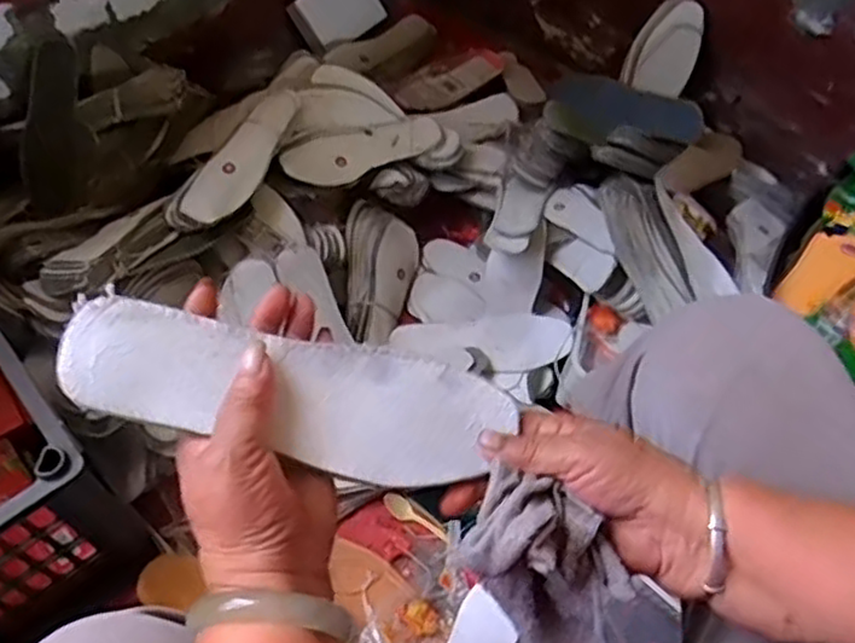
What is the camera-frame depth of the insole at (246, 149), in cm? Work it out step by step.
Edge pixels: (298, 97), (187, 218)
Real size parallel to the image plane ≈ 19.8 cm
Apparent size = √((298 − 187)² + (218 − 97)²) = 164 px
Focal length ≈ 750 px
Distance from the camera = focal length × real size ÷ apparent size = 750 × 19.8 ÷ 164 = 90.5 cm
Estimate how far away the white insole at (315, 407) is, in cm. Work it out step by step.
Edge pixels: (62, 333), (516, 430)
Real size parallel to the image plane ≈ 23.2 cm
Apparent size = √((516 − 62)² + (430 − 333)²) = 464 px
Distance from the camera = focal length × real size ÷ apparent size = 750 × 23.2 ÷ 464 = 37.5 cm
